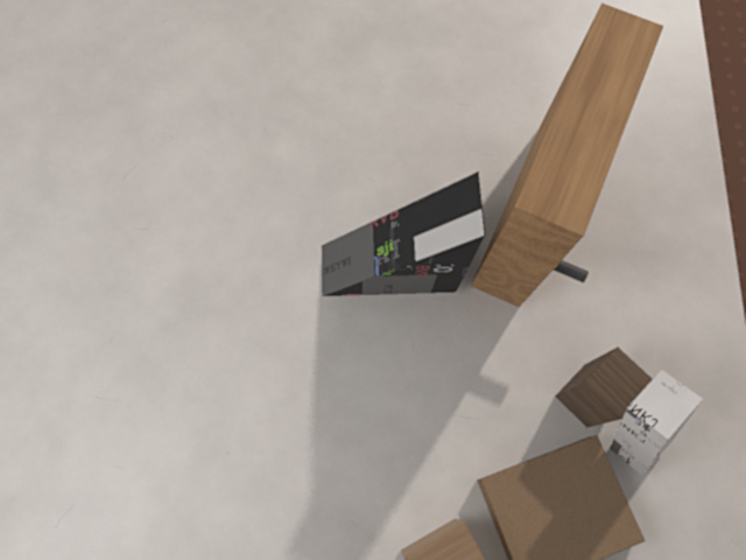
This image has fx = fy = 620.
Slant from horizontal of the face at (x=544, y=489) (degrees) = 0°
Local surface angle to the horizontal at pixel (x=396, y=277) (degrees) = 90°
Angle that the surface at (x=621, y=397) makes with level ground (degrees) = 0°
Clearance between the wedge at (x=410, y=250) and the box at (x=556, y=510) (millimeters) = 159 millimetres
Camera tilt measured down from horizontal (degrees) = 72°
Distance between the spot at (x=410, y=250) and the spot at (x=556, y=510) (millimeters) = 239 millimetres
